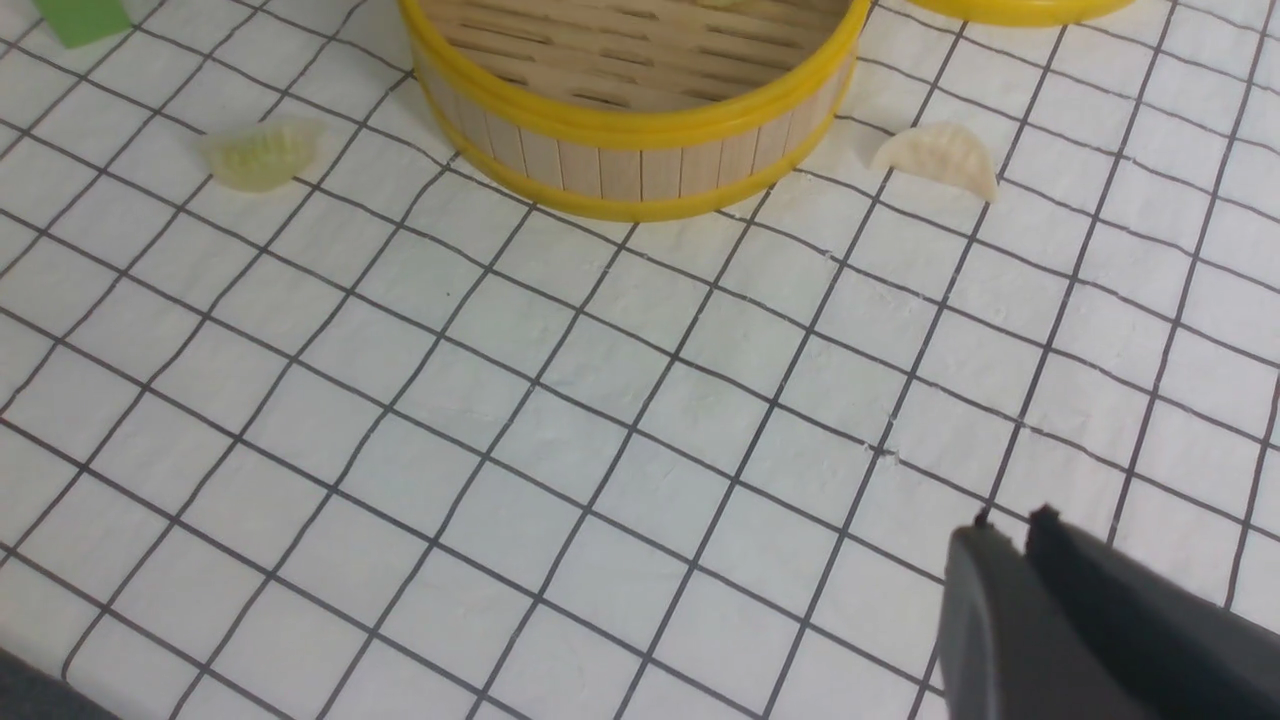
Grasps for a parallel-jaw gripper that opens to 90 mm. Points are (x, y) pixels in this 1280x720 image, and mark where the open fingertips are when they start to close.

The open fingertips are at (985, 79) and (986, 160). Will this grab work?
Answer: No

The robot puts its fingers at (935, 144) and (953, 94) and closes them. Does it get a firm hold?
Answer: No

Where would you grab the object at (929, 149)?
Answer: [[897, 117], [958, 218]]

